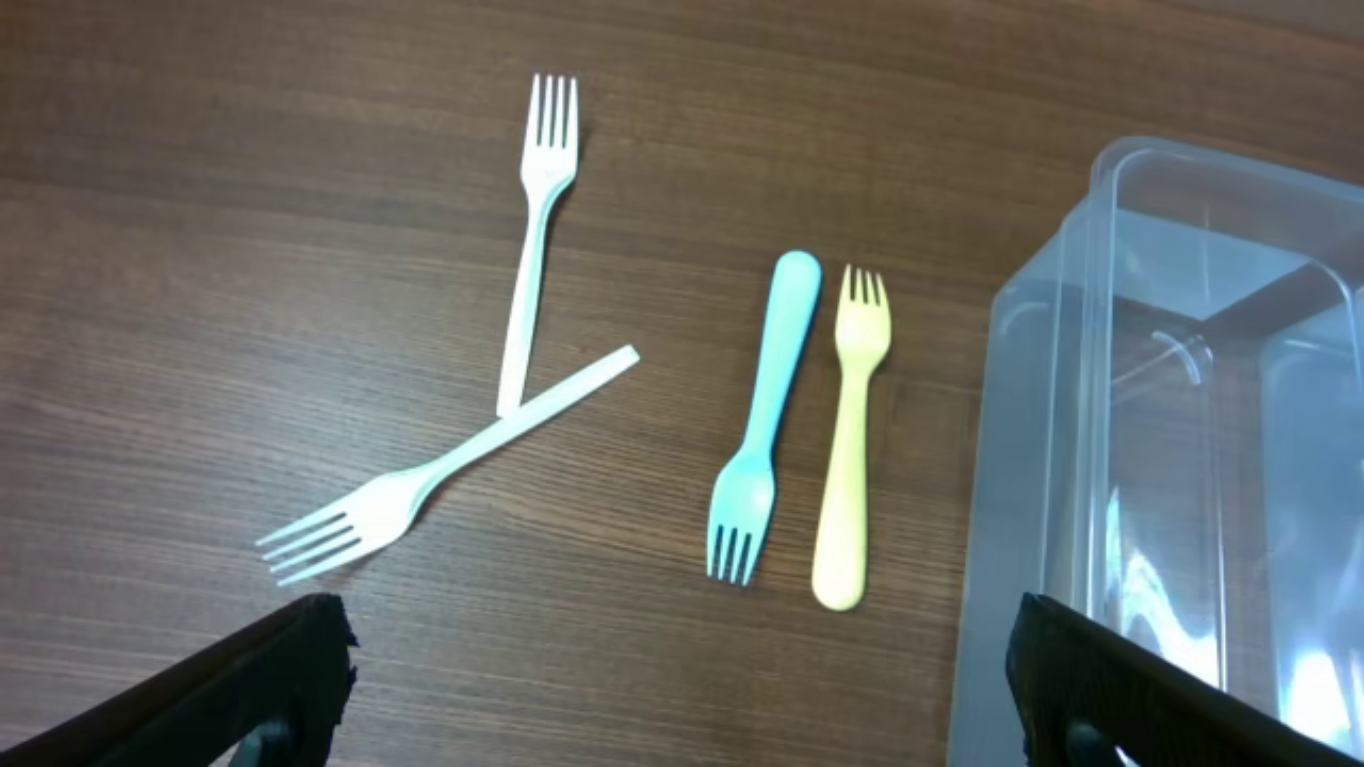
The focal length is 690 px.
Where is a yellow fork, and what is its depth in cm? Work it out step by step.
Position in the image: (864, 307)
Edges: (836, 610), (868, 273)
Span in pixels = sqrt((868 - 836)^2 + (610 - 273)^2) = 339 px
True span ≈ 15.8 cm
Distance from the camera = focal length * true span / span in pixels = 690 * 15.8 / 339 = 32.2 cm
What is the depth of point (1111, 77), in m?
0.39
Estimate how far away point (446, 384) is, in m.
0.30
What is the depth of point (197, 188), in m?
0.33
